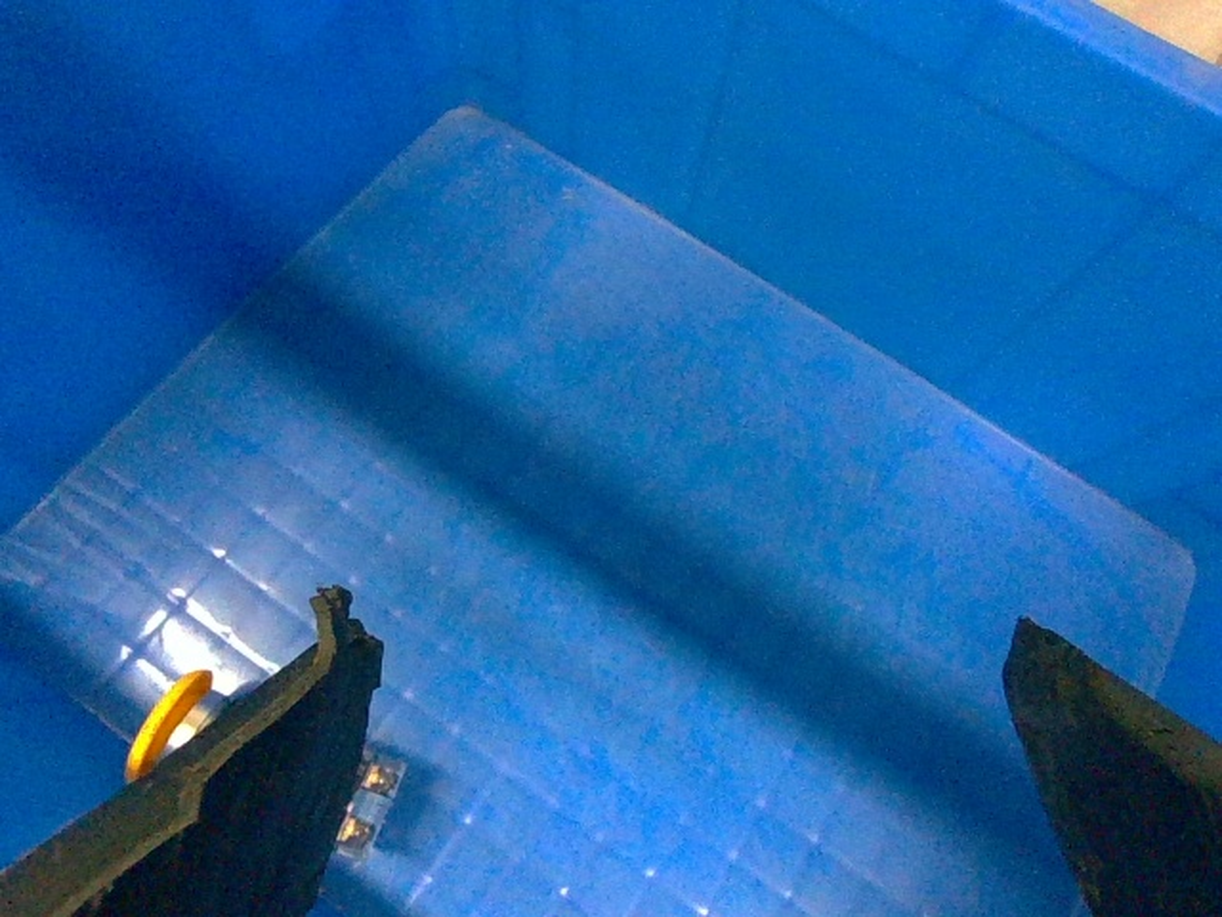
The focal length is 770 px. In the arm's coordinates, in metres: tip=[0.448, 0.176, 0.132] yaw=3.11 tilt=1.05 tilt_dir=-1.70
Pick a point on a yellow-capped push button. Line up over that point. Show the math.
Yellow-capped push button: pixel (174, 717)
Where the gripper would land: (555, 809)
Error right in the image ≈ -0.119 m
Error up in the image ≈ 0.016 m
Image right, in the arm's axes = (cos(yaw), sin(yaw)) = (cos(3.11), sin(3.11)) = (-1.000, 0.032)
Image up, in the arm's axes = (-sin(yaw), cos(yaw)) = (-0.032, -1.000)
Move = error right × image right + error up × image up = -0.119 × (-1.000, 0.032) + 0.016 × (-0.032, -1.000) = (0.118, -0.020) m
Target = tip + move = (0.448, 0.176) + (0.118, -0.020) = (0.566, 0.156) m
Distance to move = √(0.118² + (-0.020)²) = 0.120 m
Lined up before the move (within 0.02 m)? 0.120 ≥ 0.02, so no
